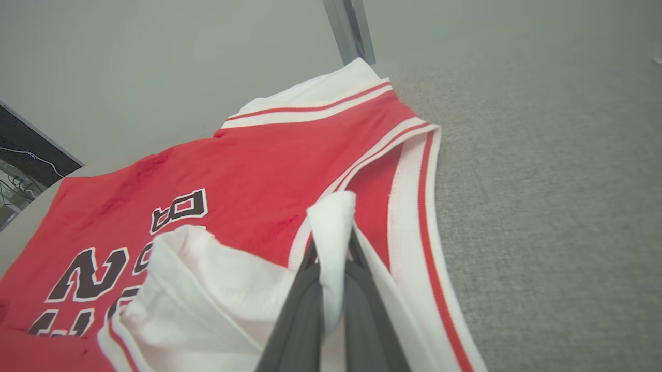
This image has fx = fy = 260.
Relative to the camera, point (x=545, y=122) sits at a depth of 13.1 cm.
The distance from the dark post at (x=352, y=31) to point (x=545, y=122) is 49.2 cm.
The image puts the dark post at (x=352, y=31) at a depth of 51.0 cm.
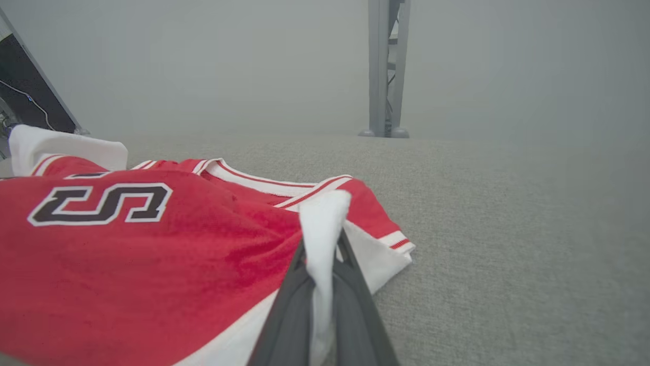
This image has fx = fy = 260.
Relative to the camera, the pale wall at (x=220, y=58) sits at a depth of 60.7 cm.
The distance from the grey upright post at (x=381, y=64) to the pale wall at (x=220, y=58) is 35.9 cm.
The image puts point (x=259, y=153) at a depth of 29.7 cm.
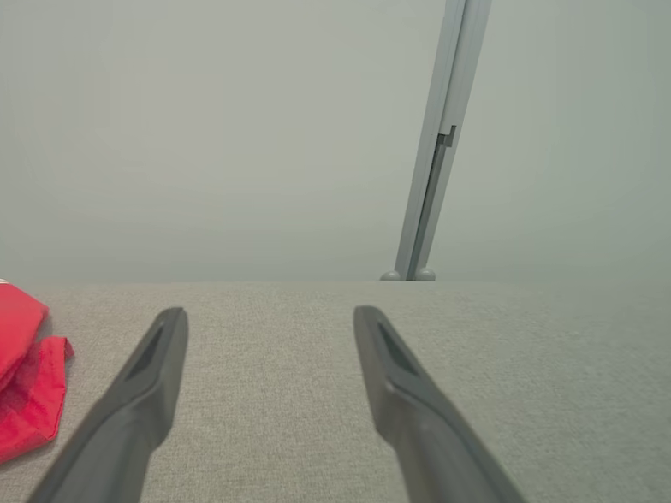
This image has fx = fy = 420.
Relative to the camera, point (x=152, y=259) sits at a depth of 71.2 cm.
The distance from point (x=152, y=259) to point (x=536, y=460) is 64.3 cm.
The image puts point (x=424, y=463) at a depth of 6.9 cm.
